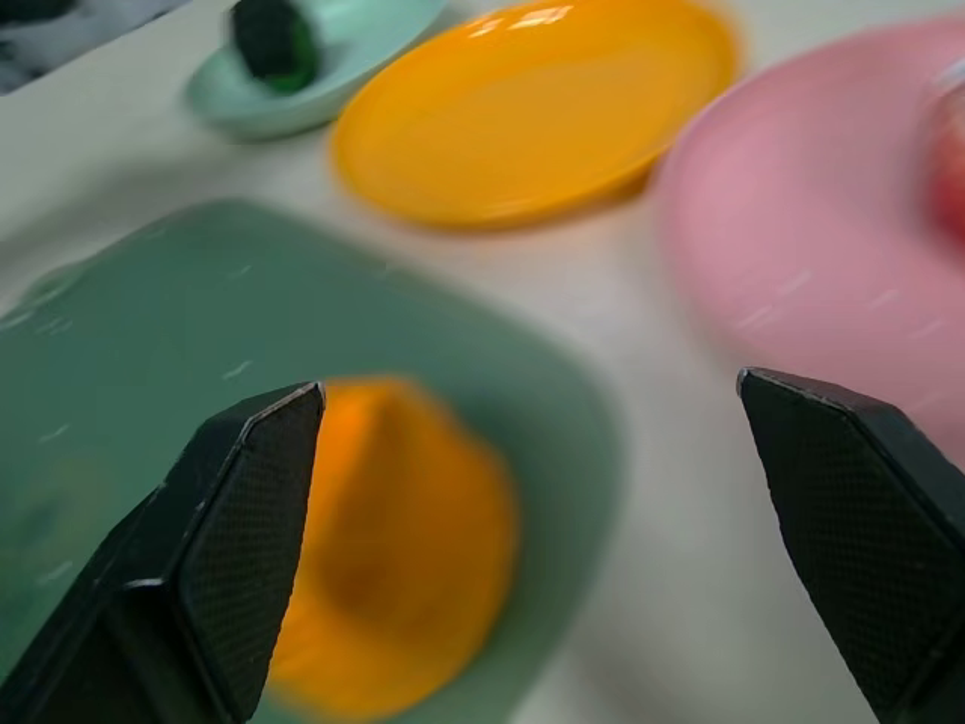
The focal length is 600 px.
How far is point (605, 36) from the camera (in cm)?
31.5
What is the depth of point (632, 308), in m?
0.20
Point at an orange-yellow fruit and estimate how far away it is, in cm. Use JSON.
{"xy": [403, 576], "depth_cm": 12.5}
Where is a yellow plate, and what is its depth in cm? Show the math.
Position in the image: (537, 106)
Endpoints: (345, 181), (732, 32)
Size in the image = sqrt((732 - 345)^2 + (181 - 32)^2) = 415 px
Real size ≈ 19.5 cm
Depth = focal length * real size / size in the image = 600 * 19.5 / 415 = 28.2 cm
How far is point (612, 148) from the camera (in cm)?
25.4
